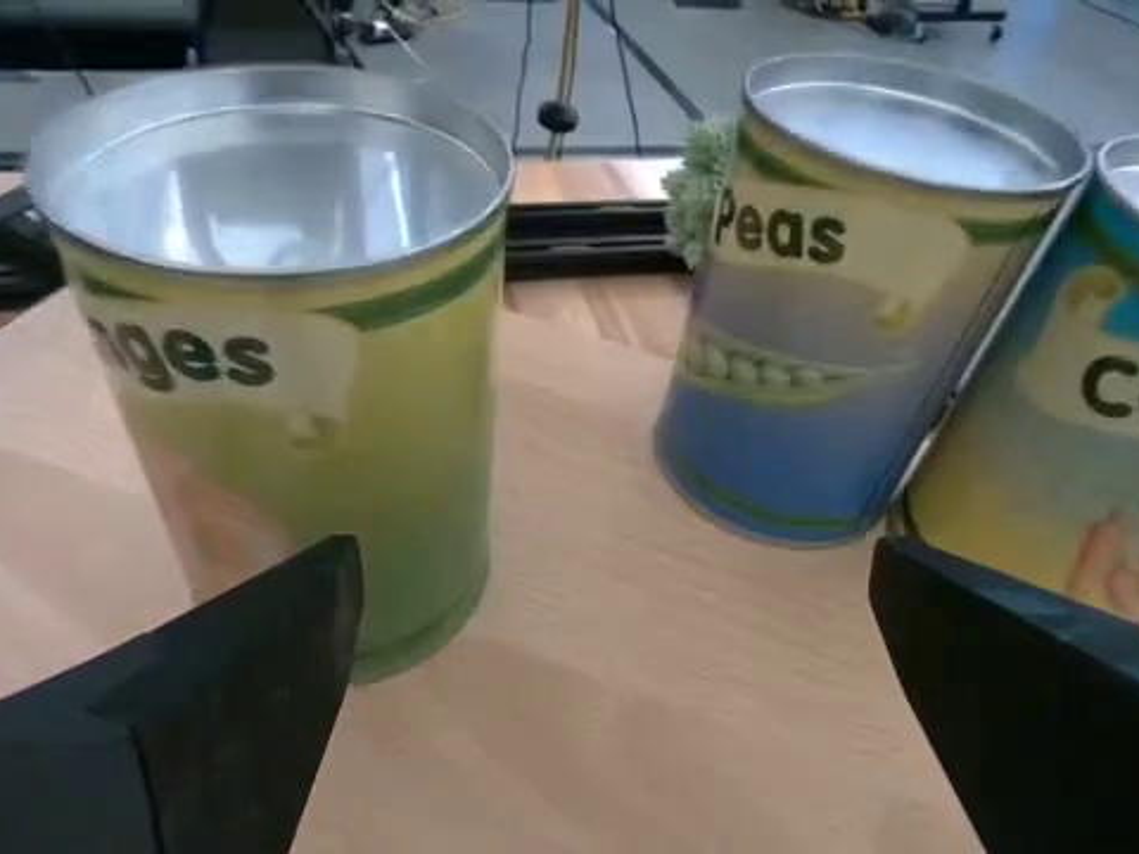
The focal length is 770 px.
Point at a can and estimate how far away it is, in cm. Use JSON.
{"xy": [902, 179], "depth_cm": 12.9}
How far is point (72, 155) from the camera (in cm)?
10.5
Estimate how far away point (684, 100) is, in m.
2.985
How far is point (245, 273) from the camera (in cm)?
9.1
